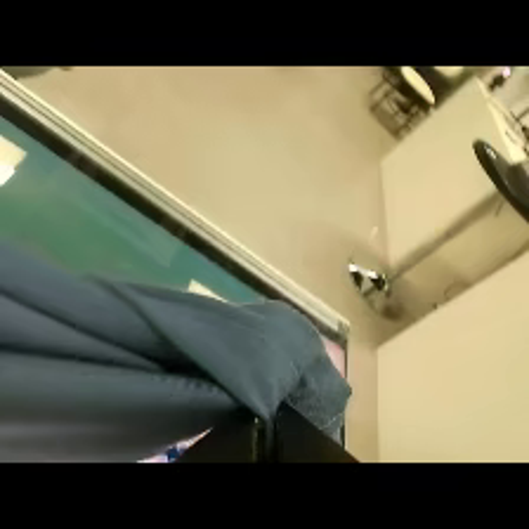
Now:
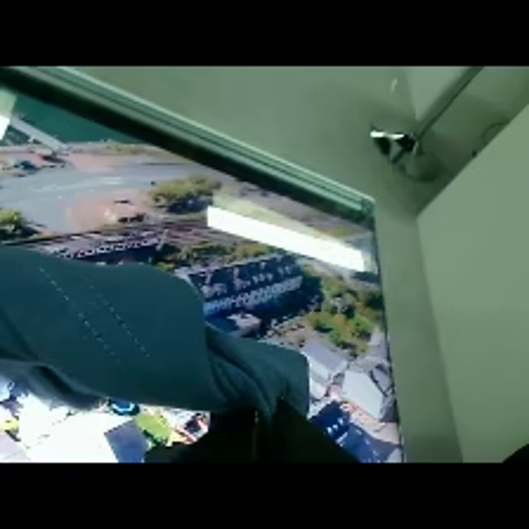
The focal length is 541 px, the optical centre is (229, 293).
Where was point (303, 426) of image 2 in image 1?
on the gripper
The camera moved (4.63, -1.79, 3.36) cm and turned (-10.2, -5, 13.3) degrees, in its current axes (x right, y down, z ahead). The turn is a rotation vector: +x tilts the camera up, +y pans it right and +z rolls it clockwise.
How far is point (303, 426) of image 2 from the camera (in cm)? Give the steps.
Match in image 1: it moves with the camera, so can't triangulate
Depth ≈ 13.7 cm
